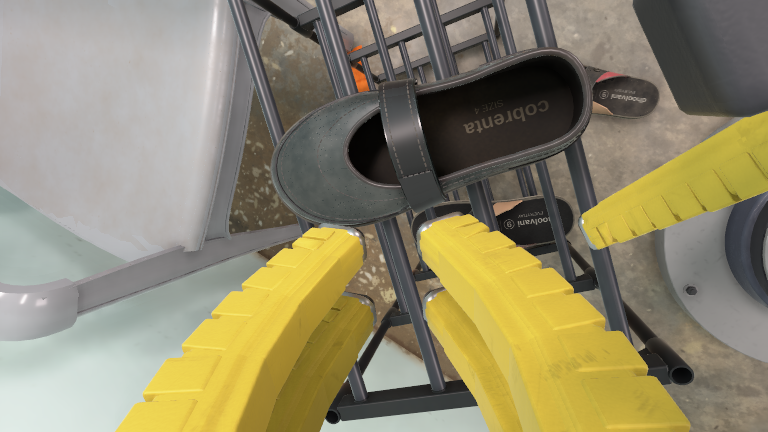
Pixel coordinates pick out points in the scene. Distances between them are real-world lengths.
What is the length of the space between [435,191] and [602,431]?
18.2cm

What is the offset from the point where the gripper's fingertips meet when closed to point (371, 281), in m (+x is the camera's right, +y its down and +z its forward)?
(-0.037, 0.148, 0.854)

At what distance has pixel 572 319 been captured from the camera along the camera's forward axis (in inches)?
3.24

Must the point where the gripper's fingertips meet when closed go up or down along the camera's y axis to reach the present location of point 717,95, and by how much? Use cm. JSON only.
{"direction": "up", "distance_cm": 3.8}

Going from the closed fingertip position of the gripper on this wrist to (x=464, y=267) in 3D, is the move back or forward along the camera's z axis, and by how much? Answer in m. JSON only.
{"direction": "back", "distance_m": 0.037}

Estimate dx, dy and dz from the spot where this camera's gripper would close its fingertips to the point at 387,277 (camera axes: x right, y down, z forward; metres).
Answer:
(0.005, 0.135, 0.841)

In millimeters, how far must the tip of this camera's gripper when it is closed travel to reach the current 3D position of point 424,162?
100

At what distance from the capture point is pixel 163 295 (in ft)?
2.47

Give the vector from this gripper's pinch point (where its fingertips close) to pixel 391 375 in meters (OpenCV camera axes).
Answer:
(0.013, 0.343, 0.734)

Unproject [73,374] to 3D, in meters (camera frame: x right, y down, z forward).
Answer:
(-0.436, 0.222, 0.537)

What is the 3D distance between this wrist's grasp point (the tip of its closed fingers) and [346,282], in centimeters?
2.5

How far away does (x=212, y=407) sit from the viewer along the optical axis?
73 mm

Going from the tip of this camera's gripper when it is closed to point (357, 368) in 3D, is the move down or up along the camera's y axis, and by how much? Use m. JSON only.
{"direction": "down", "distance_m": 0.112}

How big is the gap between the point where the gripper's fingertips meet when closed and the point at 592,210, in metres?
0.11

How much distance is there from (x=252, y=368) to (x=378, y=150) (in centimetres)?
21.6

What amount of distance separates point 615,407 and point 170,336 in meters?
0.76

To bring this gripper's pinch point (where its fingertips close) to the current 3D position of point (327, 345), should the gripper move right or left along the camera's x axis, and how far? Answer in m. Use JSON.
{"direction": "left", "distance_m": 0.023}

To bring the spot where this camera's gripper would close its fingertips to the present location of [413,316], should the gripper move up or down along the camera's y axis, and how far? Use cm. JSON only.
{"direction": "down", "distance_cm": 5.9}

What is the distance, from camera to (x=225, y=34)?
544mm

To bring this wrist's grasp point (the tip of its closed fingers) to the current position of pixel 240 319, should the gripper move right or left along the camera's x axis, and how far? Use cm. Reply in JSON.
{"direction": "left", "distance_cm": 4.0}
